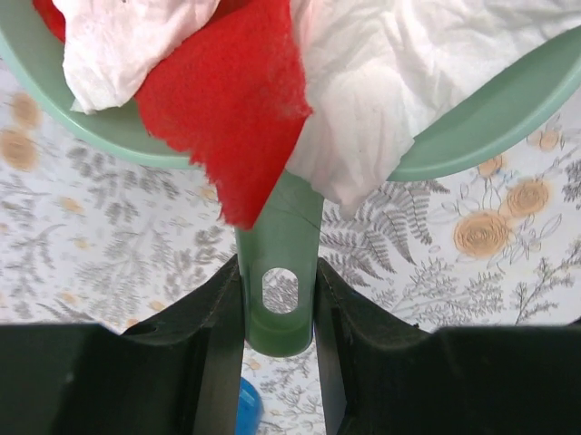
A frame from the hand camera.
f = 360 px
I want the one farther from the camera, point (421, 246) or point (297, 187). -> Of point (421, 246) and point (297, 187), the one with the larger depth is point (421, 246).
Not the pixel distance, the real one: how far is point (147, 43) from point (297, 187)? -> The 3D distance between point (147, 43) and point (297, 187) comes to 4.9 cm.
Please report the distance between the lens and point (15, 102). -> The z-distance from the camera to point (15, 102) is 30.5 cm.
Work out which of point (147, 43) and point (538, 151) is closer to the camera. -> Comparing point (147, 43) with point (538, 151), the nearer to the camera is point (147, 43).
